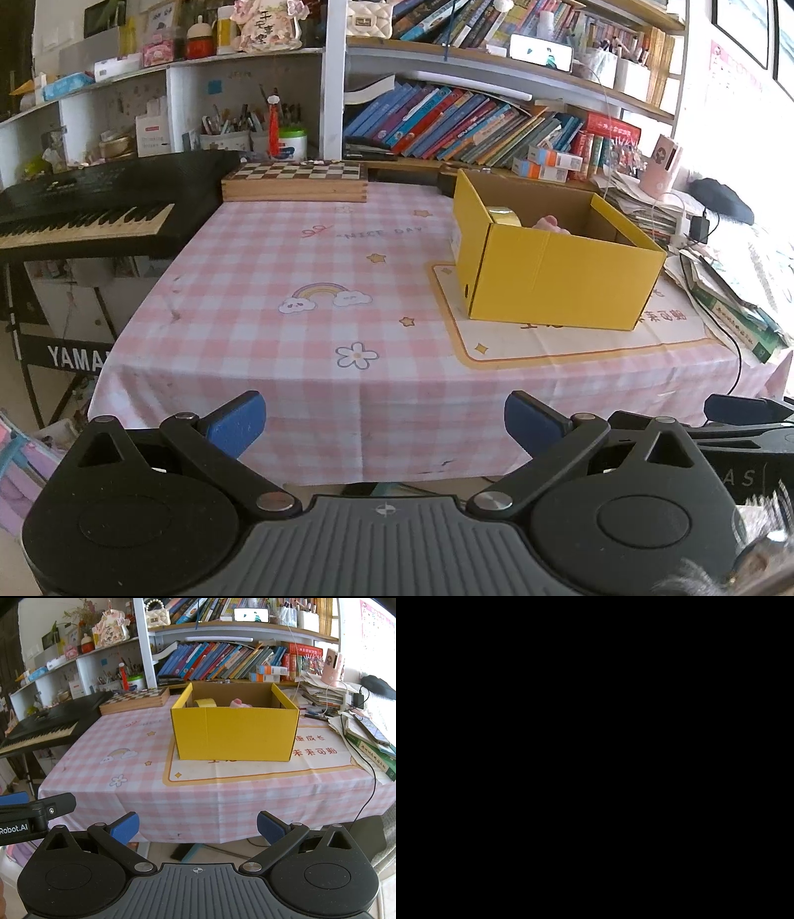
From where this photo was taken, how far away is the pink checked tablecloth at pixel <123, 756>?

Roughly 0.433 metres.

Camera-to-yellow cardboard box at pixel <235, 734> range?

Roughly 0.339 metres.

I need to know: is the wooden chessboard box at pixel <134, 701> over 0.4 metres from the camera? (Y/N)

Y.

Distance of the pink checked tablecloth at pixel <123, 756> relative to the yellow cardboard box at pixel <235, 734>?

Roughly 0.273 metres.

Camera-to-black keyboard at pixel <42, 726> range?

Roughly 0.691 metres.

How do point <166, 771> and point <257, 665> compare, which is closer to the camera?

Point <166, 771>.

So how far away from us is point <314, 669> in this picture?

Roughly 0.682 metres.

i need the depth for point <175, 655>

Roughly 0.751 metres.

